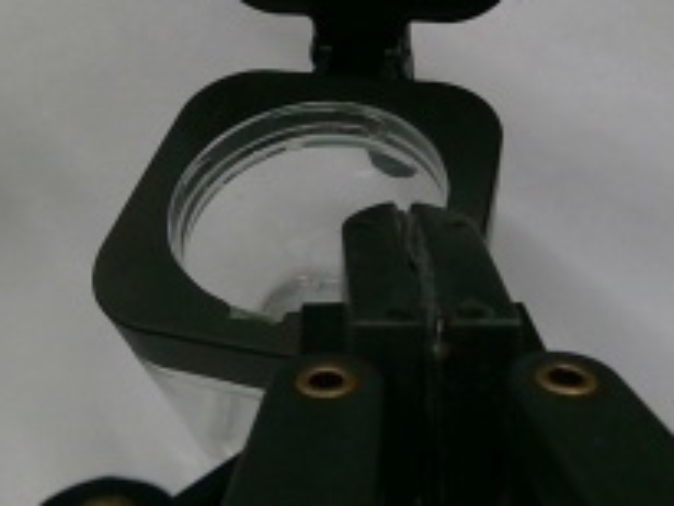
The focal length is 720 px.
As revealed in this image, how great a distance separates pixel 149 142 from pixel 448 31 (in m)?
0.134

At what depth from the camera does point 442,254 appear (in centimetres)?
9.1

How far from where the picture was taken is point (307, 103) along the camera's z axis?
16.4 cm

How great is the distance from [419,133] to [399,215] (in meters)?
0.039

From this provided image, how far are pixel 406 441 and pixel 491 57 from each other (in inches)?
9.40

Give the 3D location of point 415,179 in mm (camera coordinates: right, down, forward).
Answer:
(18, -17, 160)

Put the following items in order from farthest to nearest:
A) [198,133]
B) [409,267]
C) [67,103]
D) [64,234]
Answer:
1. [67,103]
2. [64,234]
3. [198,133]
4. [409,267]

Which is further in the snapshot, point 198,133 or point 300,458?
point 198,133

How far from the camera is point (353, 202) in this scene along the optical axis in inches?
6.64

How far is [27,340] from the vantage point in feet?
0.754

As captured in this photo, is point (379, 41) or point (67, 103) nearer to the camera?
point (379, 41)

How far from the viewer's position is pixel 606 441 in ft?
0.203

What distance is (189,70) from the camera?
1.000ft

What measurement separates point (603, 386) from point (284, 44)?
266 millimetres

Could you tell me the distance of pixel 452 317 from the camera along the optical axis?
0.077 meters

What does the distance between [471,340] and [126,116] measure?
246 mm

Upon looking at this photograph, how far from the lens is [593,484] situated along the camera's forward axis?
0.057 meters

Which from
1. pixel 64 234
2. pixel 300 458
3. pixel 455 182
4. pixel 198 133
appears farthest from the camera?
pixel 64 234

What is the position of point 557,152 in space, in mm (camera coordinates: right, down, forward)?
(79, -36, 253)

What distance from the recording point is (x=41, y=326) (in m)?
0.233

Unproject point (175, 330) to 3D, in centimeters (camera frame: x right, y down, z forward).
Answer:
(-2.9, 1.4, 13.0)

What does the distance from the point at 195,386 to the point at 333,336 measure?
0.206ft

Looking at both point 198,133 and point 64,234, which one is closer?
point 198,133
